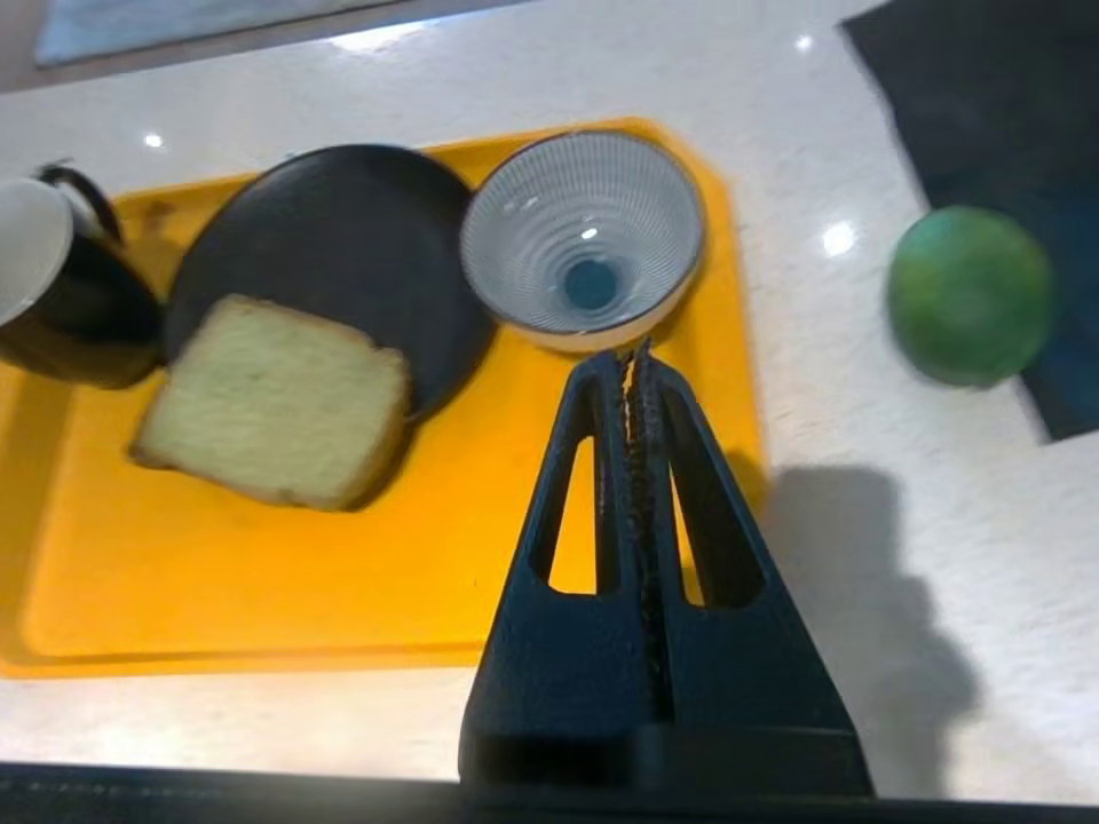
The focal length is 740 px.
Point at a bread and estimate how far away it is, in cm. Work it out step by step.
Position in the image: (277, 416)
Endpoints: (250, 496), (306, 314)
Span in the image = sqrt((306 - 250)**2 + (496 - 314)**2) = 190 px
Real span ~ 10.0 cm
Distance = focal length * real span / span in the image = 740 * 10.0 / 190 = 38.9 cm
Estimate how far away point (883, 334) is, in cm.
35.5
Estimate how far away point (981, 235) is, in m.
0.30
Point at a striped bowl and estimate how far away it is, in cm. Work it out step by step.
Position in the image: (582, 224)
Endpoints: (521, 331), (647, 142)
Span in the image = sqrt((647 - 521)**2 + (331 - 142)**2) = 227 px
Real span ~ 10.7 cm
Distance = focal length * real span / span in the image = 740 * 10.7 / 227 = 34.9 cm
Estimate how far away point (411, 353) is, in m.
0.39
